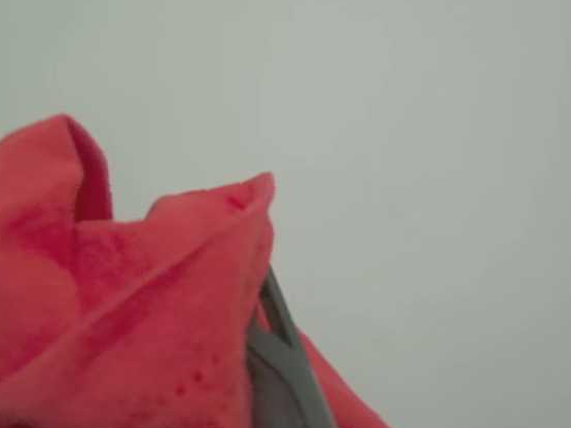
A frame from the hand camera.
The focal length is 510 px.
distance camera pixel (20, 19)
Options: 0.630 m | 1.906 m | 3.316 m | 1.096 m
0.630 m
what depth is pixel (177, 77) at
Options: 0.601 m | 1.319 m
0.601 m
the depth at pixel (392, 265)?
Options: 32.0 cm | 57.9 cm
57.9 cm
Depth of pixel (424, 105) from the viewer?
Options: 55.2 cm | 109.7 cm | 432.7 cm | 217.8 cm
55.2 cm
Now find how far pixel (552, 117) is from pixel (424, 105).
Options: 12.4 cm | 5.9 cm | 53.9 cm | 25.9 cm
12.4 cm
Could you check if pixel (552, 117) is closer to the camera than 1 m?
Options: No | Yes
Yes
